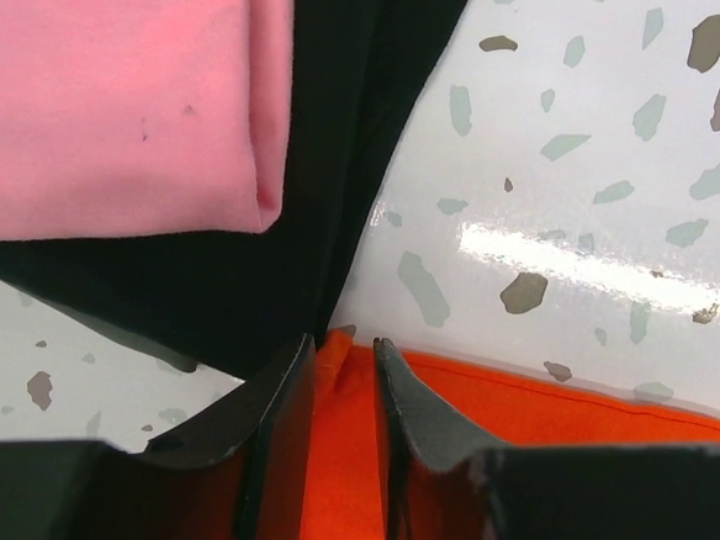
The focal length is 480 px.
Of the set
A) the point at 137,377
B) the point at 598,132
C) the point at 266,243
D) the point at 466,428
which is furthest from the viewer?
the point at 137,377

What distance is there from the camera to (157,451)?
67 mm

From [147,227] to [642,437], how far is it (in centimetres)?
18.8

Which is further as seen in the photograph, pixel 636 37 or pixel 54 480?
pixel 636 37

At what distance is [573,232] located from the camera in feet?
0.594

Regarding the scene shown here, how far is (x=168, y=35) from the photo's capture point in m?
0.133

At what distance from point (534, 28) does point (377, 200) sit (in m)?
0.088

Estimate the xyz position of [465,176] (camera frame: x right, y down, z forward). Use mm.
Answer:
(41, -36, 186)

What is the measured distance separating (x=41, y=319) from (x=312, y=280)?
13.7 centimetres

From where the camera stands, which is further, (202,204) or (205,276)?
(205,276)

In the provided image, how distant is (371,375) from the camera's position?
0.192 metres

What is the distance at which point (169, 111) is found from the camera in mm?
128

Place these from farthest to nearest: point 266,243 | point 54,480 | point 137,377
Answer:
1. point 137,377
2. point 266,243
3. point 54,480

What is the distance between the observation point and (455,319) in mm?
189

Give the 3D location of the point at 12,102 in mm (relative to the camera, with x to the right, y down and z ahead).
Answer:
(-96, -46, 133)

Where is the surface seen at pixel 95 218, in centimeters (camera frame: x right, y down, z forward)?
(-7.4, -1.4, 13.5)

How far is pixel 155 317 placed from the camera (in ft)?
0.528

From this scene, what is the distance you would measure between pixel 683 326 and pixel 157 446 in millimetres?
186

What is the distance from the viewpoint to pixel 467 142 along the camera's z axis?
185 millimetres

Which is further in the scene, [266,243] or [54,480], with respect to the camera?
[266,243]

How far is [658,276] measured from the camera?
0.178 metres

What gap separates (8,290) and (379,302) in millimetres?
166

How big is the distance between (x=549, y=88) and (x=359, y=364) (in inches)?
5.09
